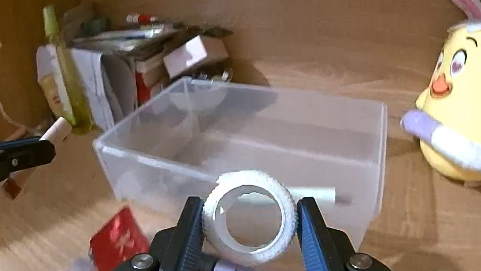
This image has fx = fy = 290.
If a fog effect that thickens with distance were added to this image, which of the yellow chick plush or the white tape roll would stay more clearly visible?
the white tape roll
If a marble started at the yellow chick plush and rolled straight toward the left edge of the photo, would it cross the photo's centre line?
yes
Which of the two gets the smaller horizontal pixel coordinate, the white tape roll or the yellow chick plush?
the white tape roll
